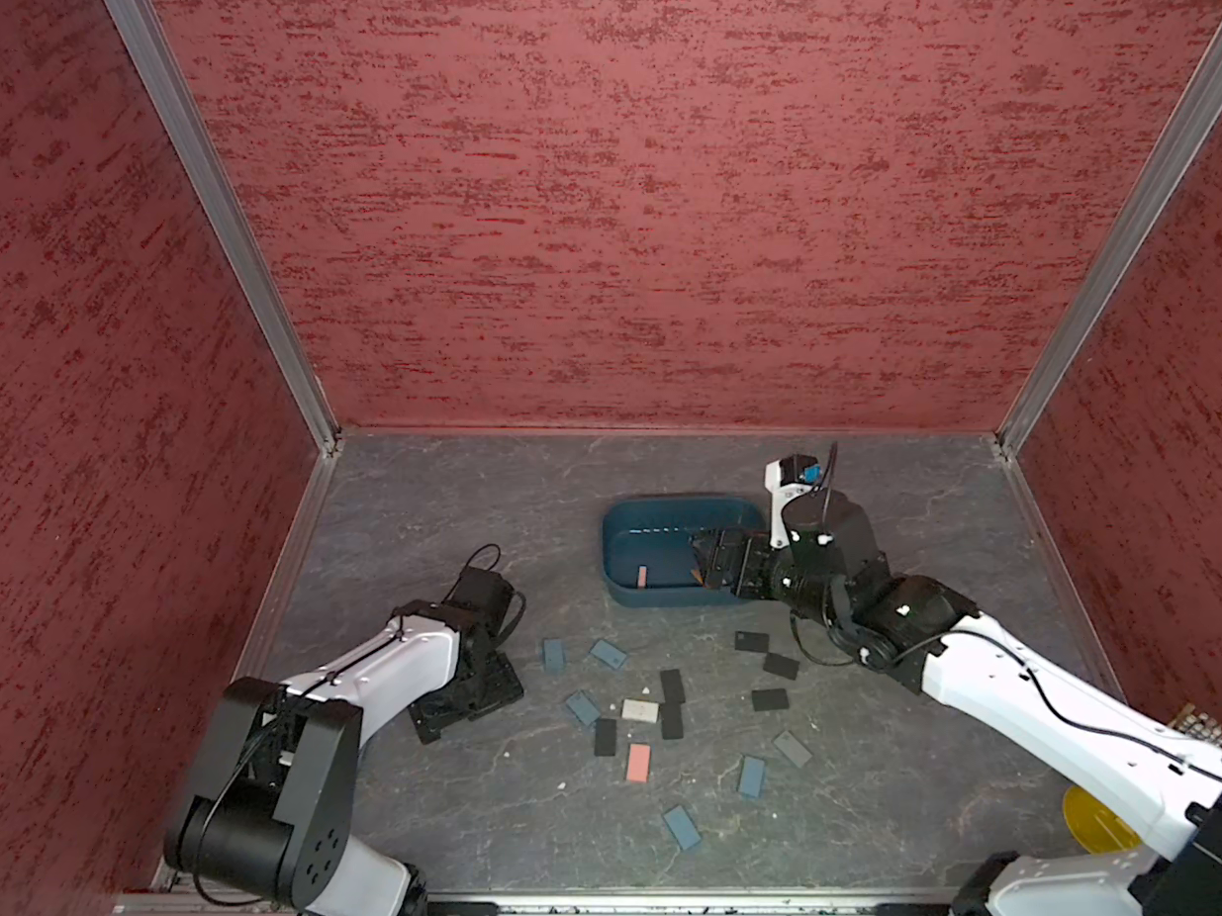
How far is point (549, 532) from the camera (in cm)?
110.3
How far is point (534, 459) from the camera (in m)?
1.20
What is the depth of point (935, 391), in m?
1.19
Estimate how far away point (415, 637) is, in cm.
61.8
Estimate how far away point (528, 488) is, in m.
1.16
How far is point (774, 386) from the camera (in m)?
1.18
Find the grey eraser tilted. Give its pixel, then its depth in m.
(785, 742), 0.891 m
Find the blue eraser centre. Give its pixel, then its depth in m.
(583, 709), 0.917 m
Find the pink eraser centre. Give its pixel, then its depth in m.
(639, 755), 0.881 m
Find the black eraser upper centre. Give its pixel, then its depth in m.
(671, 680), 0.948 m
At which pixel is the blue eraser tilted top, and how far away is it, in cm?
(607, 652), 96.9 cm
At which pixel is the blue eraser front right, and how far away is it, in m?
(753, 771), 0.866 m
